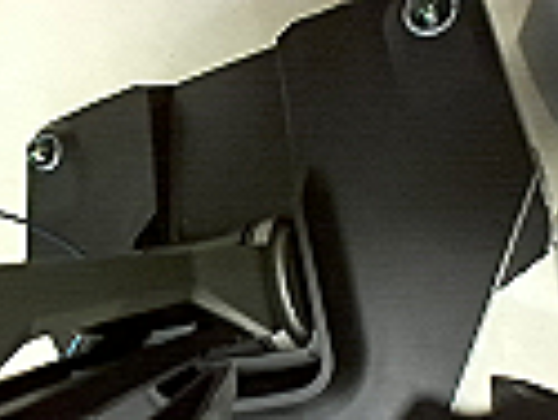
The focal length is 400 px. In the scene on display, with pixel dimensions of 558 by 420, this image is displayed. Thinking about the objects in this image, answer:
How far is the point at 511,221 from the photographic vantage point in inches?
14.12

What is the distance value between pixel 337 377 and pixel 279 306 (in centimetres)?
10.2

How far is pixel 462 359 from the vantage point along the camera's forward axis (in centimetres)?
35.5

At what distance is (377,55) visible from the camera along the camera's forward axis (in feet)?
1.42

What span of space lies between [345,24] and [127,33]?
633 millimetres

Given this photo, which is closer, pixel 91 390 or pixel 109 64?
pixel 91 390

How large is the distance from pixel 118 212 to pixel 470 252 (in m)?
0.43

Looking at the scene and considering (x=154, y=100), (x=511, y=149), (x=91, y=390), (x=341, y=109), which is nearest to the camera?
(x=91, y=390)

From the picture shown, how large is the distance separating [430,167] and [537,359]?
394mm

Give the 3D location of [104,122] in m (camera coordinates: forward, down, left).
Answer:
(0.578, -0.121, 0.239)

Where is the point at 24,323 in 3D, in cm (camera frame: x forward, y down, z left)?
(17.9, 4.8, 10.7)

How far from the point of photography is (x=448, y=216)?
1.248 ft

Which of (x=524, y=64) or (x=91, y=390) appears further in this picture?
(x=524, y=64)

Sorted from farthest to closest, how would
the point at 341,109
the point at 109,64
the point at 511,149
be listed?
1. the point at 109,64
2. the point at 341,109
3. the point at 511,149

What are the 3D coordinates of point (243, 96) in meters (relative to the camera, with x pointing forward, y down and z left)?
(0.541, -0.152, 0.046)

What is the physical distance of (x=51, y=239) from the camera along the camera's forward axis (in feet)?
1.84

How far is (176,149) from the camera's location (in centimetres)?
56.5

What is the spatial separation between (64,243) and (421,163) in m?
0.47

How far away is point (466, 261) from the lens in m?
0.37

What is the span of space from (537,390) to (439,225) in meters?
0.30

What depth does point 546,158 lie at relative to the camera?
588 millimetres

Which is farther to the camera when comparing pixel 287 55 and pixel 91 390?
pixel 287 55

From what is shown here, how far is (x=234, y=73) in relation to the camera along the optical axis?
1.834ft
